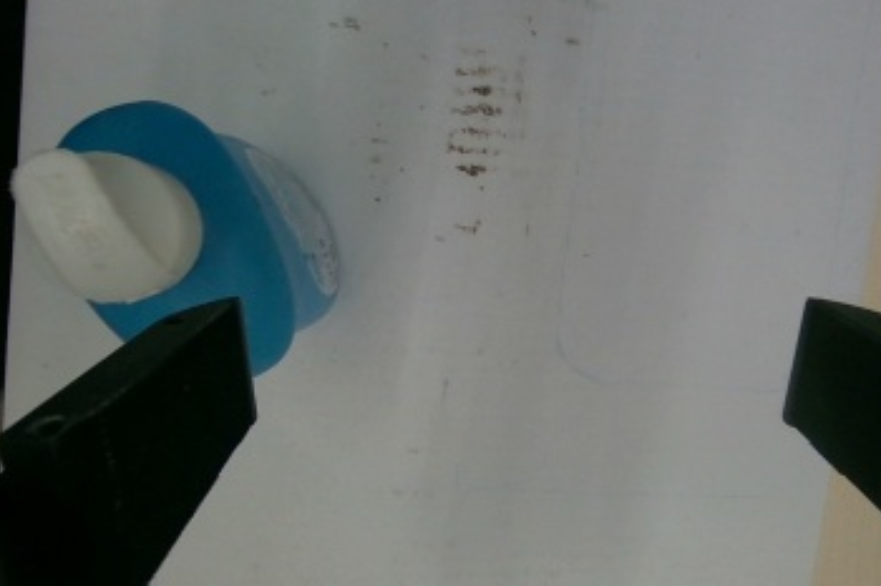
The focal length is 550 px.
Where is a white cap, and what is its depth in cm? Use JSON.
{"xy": [109, 215], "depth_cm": 11.1}
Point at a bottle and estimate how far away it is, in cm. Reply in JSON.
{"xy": [177, 225], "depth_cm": 12.2}
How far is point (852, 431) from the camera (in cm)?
8.2
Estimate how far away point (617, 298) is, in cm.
33.2
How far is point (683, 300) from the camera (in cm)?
33.8
